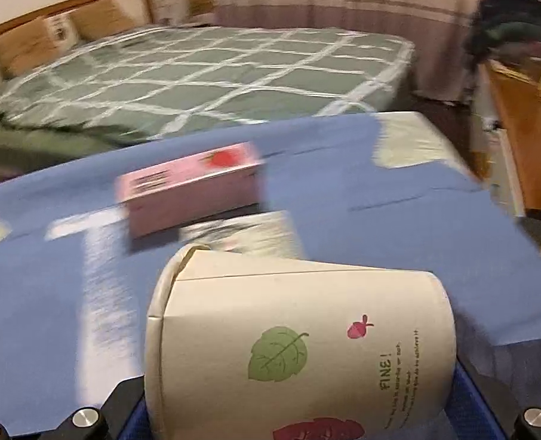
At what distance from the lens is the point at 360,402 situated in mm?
87

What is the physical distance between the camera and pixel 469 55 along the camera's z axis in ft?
7.295

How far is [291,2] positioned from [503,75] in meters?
2.042

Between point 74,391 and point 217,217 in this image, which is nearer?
point 74,391

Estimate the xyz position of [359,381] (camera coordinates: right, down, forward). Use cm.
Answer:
(2.3, 4.2, 8.7)

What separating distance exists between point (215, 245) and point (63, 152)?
108.3 cm

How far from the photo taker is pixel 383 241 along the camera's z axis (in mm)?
283

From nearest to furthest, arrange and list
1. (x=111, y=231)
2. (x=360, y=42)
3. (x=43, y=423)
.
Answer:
(x=43, y=423) → (x=111, y=231) → (x=360, y=42)

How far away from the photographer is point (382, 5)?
8.261ft

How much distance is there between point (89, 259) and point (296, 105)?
2.742 ft

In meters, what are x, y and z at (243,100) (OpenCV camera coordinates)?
(-0.087, -0.365, 1.075)

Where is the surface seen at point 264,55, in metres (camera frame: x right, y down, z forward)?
(-0.042, -0.770, 1.601)

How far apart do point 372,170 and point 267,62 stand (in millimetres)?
1271

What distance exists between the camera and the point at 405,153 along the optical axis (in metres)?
0.382

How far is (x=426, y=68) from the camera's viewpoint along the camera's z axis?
2.586m

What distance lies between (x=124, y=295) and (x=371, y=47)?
1842 millimetres

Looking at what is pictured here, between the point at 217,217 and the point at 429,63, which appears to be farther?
the point at 429,63

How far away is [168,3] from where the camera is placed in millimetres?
2913

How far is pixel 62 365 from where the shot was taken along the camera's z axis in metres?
0.207

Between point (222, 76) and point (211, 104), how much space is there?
34.4 centimetres

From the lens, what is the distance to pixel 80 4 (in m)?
2.101

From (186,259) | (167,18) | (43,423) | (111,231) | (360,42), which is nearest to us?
(186,259)

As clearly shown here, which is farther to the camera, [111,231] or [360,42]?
[360,42]
